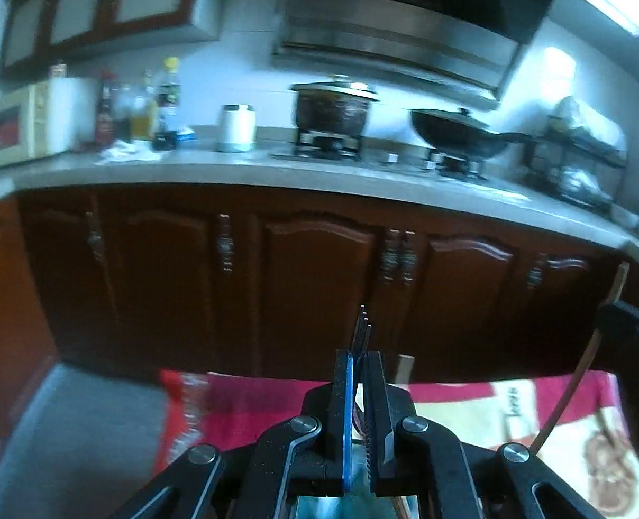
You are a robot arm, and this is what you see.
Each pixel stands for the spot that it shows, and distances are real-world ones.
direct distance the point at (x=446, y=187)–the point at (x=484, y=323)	0.447 metres
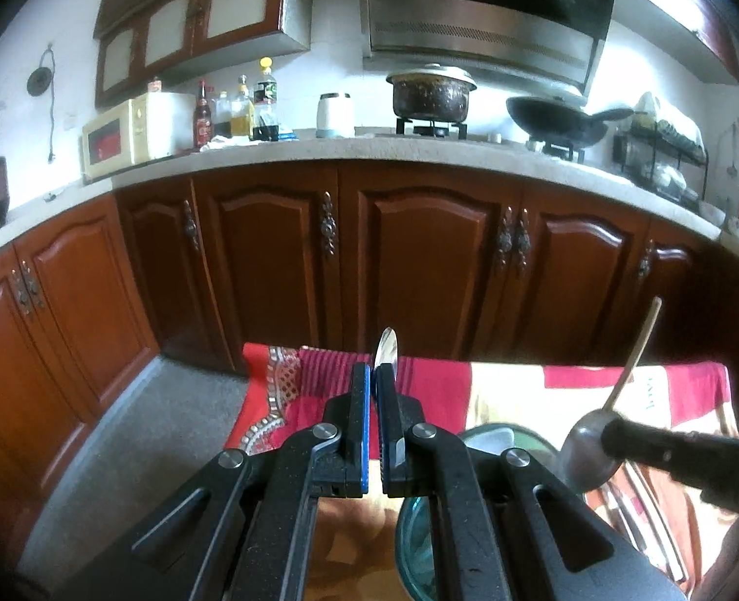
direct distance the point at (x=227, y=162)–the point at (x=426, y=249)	0.515 metres
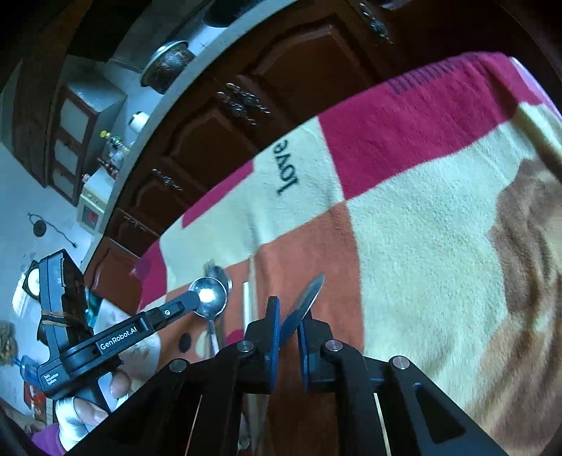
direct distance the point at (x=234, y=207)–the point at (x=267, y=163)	0.064 metres
